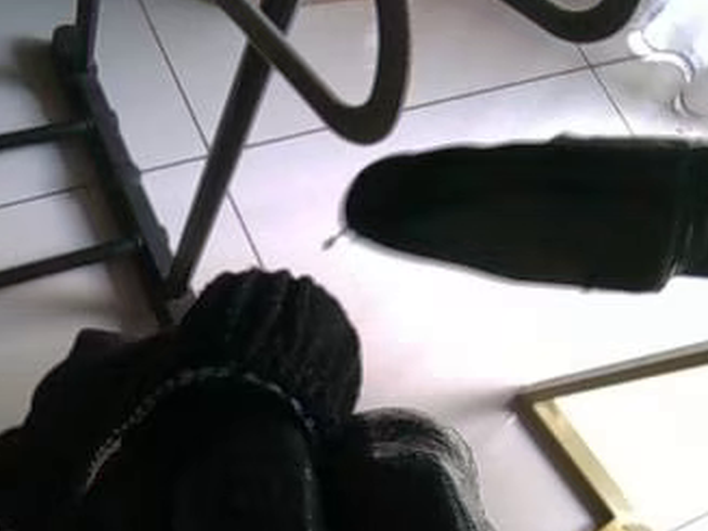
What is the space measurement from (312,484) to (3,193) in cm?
90.4

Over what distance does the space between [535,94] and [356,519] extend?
46.35 inches

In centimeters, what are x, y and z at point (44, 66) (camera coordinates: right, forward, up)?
(-35.4, 98.8, 22.9)

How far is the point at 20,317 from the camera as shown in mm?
848

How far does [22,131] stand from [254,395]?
35.64 inches

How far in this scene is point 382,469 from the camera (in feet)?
0.250

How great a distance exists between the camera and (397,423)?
9.2 cm

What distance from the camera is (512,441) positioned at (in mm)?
981

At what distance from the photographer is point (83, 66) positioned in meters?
0.961

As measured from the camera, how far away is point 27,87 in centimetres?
96.8

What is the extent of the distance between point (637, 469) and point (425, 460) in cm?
101.9

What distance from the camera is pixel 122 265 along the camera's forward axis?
90.8 centimetres

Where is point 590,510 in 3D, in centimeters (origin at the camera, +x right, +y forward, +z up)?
(25.9, 99.2, -27.2)

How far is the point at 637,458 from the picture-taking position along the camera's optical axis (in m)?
1.029

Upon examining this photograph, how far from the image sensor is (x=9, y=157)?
3.011 ft

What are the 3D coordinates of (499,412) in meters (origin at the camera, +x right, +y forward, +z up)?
(0.159, 0.994, -0.165)
